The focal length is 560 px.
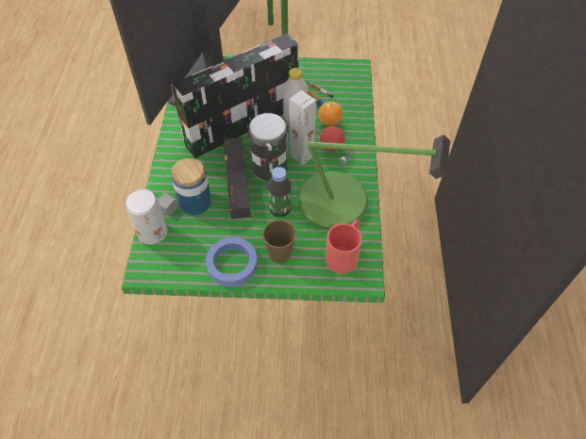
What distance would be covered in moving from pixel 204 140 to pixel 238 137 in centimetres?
10.3

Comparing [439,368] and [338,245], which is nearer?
[338,245]

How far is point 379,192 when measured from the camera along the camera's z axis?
2.161m

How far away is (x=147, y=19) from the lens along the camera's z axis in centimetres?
112.0

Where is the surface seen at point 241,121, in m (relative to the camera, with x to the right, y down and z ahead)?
(-0.128, -0.243, 1.382)

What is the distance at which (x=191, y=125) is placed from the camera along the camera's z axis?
1.289m

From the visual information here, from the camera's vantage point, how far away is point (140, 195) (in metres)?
1.167

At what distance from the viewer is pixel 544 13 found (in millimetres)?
1162

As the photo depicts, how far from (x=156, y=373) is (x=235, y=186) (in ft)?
2.604

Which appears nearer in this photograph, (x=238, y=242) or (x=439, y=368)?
(x=238, y=242)

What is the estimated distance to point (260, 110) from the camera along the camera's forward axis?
1.400 meters

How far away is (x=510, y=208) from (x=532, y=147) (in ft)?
0.605

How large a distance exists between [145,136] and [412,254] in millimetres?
1180

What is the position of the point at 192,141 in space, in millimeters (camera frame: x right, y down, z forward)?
(-239, -184, 1330)

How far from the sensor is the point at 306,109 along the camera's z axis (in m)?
1.220

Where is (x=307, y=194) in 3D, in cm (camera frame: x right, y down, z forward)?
(3.3, -5.8, 129.8)

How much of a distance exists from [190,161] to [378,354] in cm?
94.6

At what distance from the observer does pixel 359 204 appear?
128.1 cm

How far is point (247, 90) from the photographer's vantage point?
4.328 ft

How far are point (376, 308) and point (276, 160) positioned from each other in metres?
0.814
